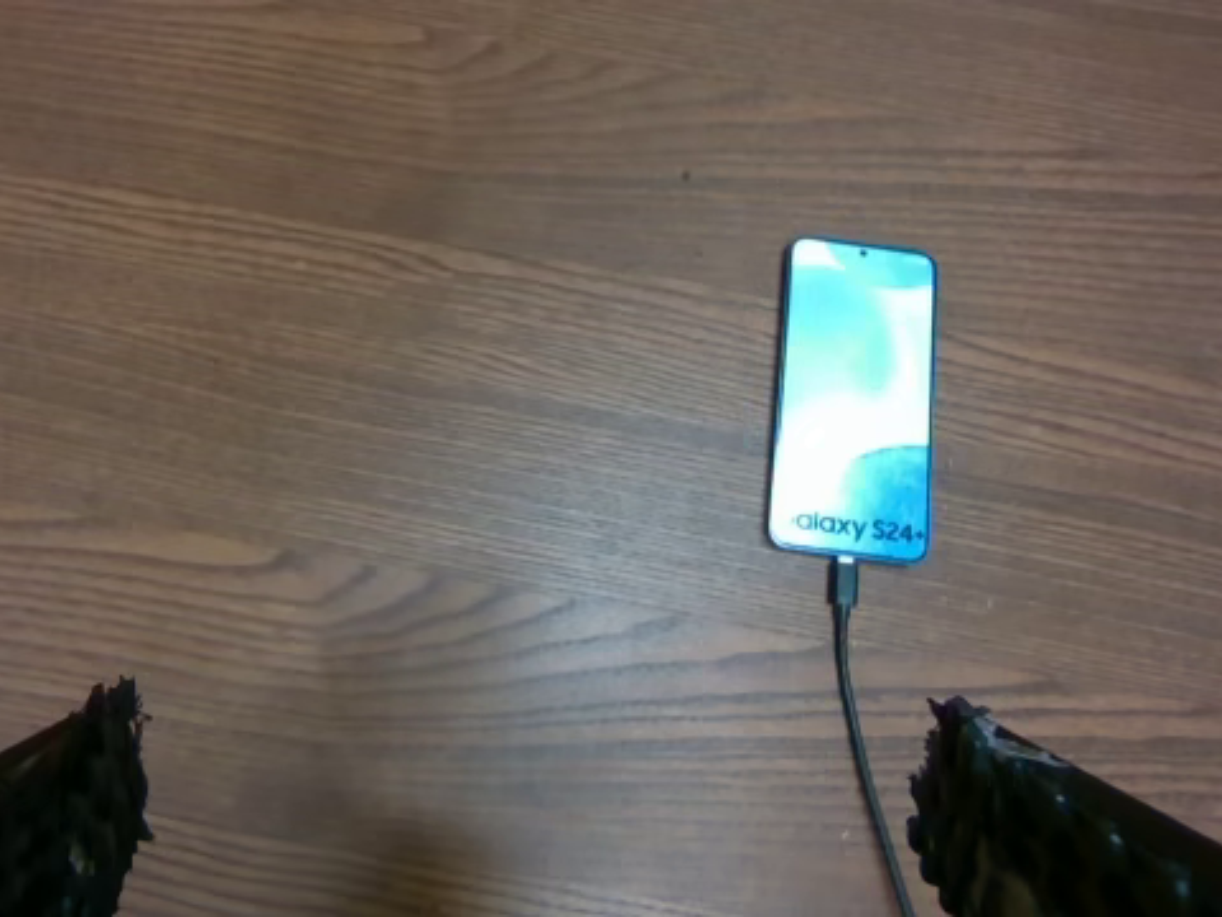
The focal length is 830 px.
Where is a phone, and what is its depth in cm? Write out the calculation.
Position in the image: (849, 510)
Opposite edges: (846, 554), (867, 246)
Apparent span = √((867 − 846)² + (554 − 246)²) = 309 px
Actual span ≈ 15.6 cm
Distance from the camera = focal length × actual span ÷ apparent span = 830 × 15.6 ÷ 309 = 41.9 cm
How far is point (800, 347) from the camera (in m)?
0.403
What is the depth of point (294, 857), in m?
0.351
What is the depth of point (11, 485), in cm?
38.0
